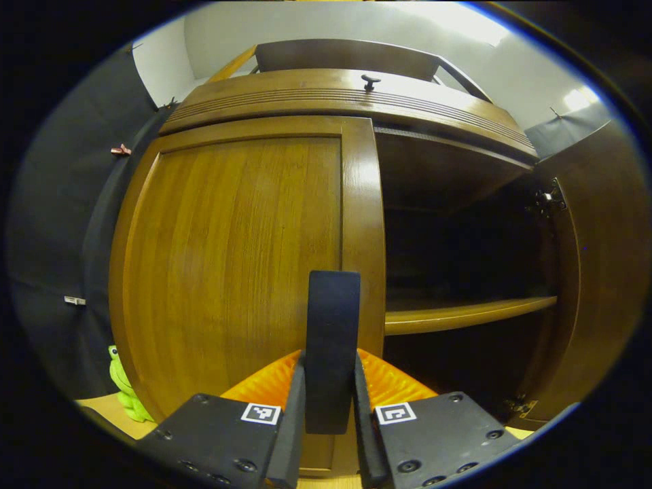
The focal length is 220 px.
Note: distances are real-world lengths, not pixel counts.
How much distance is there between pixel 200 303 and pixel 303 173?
0.149 m

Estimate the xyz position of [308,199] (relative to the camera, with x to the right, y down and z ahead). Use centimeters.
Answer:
(-1.4, -4.1, 16.8)

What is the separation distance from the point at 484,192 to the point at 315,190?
0.329 metres

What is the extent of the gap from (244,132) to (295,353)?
8.79 inches

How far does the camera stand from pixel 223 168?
0.567ft

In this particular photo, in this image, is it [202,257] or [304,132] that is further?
[304,132]

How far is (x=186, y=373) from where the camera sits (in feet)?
0.438

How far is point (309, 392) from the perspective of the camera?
99 millimetres

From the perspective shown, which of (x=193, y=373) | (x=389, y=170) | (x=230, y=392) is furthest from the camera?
(x=389, y=170)

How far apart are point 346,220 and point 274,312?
94mm

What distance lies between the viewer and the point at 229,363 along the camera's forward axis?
138 millimetres

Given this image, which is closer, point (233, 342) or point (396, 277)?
point (233, 342)

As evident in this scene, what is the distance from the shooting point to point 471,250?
1.346ft

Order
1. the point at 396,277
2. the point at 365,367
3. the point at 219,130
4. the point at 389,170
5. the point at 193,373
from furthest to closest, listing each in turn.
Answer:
the point at 396,277 → the point at 389,170 → the point at 219,130 → the point at 193,373 → the point at 365,367

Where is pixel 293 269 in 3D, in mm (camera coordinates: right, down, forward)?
(-24, 21, 157)

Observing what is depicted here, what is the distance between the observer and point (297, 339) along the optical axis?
0.472 feet

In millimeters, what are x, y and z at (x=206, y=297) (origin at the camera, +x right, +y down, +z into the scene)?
(-95, 48, 150)

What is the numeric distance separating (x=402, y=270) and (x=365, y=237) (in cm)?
38.1

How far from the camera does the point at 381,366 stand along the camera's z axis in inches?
4.00

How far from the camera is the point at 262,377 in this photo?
0.305 ft

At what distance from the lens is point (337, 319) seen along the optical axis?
0.112 metres

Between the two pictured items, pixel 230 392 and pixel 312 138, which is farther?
pixel 312 138

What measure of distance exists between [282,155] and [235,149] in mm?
49
